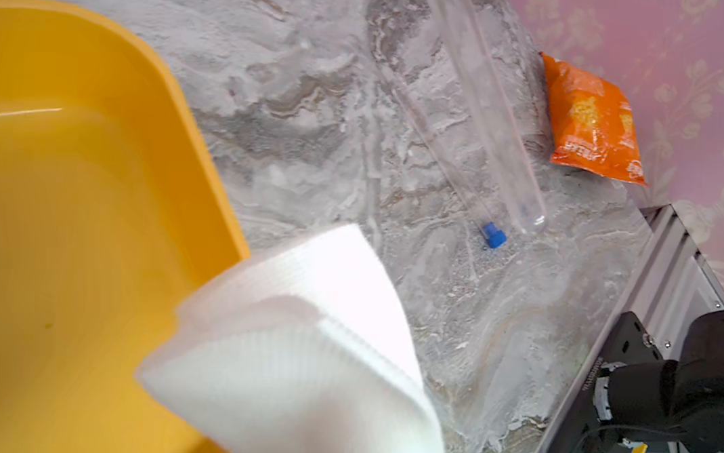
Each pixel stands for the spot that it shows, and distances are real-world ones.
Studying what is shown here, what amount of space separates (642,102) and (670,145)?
0.064m

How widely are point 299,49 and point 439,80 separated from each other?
0.463 ft

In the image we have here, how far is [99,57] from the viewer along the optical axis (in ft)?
0.810

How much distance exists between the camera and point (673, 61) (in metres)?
0.526

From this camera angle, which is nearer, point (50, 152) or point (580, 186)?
point (50, 152)

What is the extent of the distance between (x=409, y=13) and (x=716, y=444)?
0.420m

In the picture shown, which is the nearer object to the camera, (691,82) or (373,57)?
(373,57)

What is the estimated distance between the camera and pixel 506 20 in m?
0.534

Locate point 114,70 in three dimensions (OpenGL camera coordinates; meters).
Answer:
(-0.126, 0.074, -0.251)

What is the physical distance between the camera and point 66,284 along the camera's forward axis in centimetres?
24.3

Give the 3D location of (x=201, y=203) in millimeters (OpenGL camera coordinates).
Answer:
(-80, 10, -241)

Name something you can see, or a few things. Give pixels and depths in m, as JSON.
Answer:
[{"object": "tray", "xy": [34, 279], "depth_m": 0.237}]

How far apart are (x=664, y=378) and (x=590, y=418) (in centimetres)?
6.9

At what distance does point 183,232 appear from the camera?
26.9cm

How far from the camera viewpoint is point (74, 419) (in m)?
0.225

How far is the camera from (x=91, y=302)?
0.245 metres

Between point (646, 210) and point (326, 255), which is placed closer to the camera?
point (326, 255)

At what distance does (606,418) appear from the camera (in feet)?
1.233
